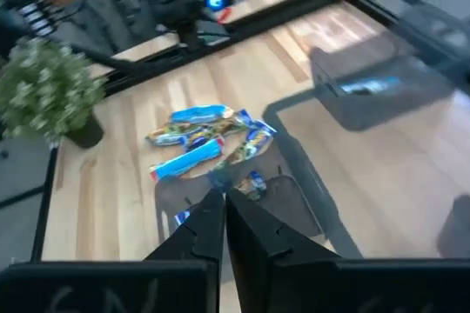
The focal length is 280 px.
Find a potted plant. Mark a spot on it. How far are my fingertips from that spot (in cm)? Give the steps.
Where the fingertips would meet: pixel (229, 202), depth: about 10.9 cm
Potted plant: pixel (45, 92), depth: about 44.1 cm
Ahead = object depth - fingertip depth = 44.1 - 10.9 = 33.2 cm
Right of the fingertips: about -25.4 cm
Down from the fingertips: about -11.4 cm
Total distance = sqrt(ahead^2 + right^2 + down^2) = sqrt(33.2^2 + (-25.4)^2 + (-11.4)^2) = 43.3 cm
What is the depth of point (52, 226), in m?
0.493
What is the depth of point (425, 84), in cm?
38.1
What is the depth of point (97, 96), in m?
0.497
